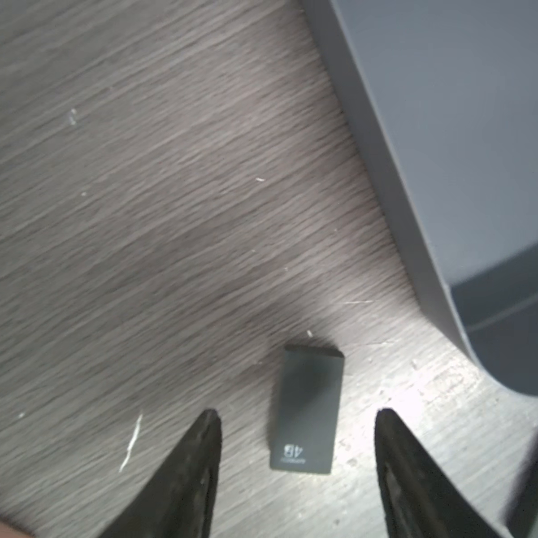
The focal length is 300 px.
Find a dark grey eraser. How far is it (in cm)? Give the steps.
Position in the image: (313, 368)
Endpoints: (299, 471), (314, 348)
Span in the image = √((314 − 299)² + (471 − 348)²) = 124 px
Physical span ≈ 4.6 cm
Distance from the camera = focal length × physical span ÷ span in the image = 300 × 4.6 ÷ 124 = 11.1 cm
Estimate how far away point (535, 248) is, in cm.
12.9
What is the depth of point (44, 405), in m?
0.12
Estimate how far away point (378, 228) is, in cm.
12.7
